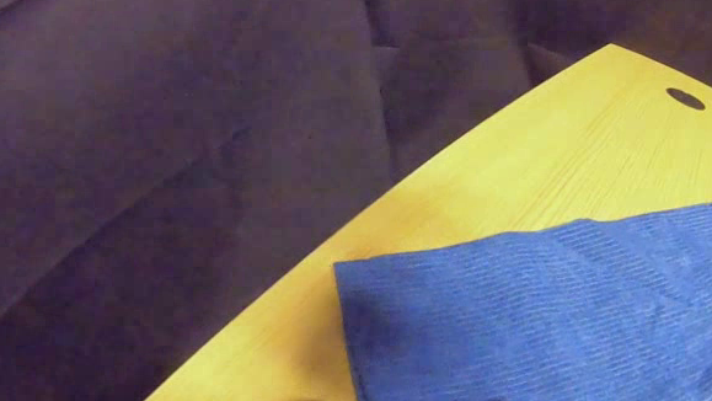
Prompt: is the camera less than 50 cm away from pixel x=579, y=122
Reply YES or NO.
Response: YES.

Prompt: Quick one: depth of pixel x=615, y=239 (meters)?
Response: ~0.177 m.

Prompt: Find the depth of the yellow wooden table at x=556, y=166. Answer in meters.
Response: ~0.234 m.

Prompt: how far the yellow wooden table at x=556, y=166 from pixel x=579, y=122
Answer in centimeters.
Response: ~7.6 cm.

